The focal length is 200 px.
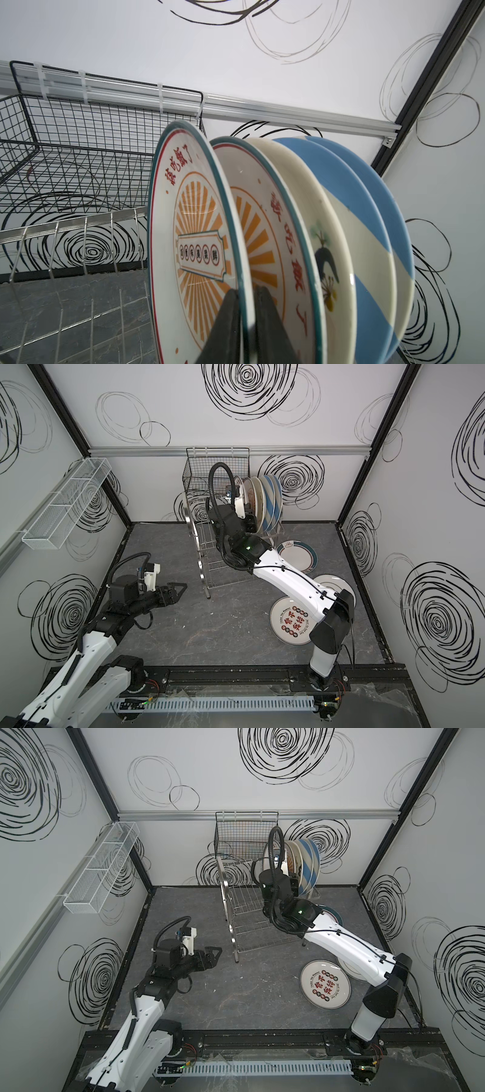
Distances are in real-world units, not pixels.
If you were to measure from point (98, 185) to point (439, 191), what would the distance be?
0.778 meters

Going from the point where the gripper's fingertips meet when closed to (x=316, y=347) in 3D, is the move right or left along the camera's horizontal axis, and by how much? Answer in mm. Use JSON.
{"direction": "right", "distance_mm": 30}

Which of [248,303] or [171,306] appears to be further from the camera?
[171,306]

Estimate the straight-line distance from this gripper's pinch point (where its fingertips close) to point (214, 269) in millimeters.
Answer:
50

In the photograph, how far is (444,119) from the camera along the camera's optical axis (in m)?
0.461

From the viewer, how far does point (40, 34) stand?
0.300 meters

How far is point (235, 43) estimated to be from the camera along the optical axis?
0.361 metres

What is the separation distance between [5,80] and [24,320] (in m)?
0.416

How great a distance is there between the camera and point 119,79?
0.325m

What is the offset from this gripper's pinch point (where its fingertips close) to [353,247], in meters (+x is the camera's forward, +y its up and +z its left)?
(0.037, 0.010, -0.072)

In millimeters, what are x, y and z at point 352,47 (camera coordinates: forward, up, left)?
(413, 259, -228)

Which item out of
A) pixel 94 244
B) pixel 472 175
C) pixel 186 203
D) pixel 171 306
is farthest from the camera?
pixel 94 244

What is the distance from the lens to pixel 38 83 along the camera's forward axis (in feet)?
0.971

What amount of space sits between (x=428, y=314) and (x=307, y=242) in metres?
0.633

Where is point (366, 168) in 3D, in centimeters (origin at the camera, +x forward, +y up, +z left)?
(14.6, 0.9, -9.0)

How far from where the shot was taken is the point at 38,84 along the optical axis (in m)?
0.297

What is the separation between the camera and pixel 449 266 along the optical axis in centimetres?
44.7

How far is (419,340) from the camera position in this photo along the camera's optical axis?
496 mm

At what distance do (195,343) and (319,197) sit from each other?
145 millimetres

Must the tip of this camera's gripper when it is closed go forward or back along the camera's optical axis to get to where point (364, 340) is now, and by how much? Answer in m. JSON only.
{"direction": "forward", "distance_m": 0.025}

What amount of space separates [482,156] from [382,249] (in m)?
0.502

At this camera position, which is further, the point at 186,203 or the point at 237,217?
the point at 186,203

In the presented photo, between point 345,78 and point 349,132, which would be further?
point 349,132

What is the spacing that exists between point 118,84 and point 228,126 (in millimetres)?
206

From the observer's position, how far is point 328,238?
109 millimetres

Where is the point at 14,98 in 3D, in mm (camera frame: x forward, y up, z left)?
(298, 113, 328)

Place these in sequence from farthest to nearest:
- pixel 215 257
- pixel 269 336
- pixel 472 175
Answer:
pixel 472 175, pixel 215 257, pixel 269 336
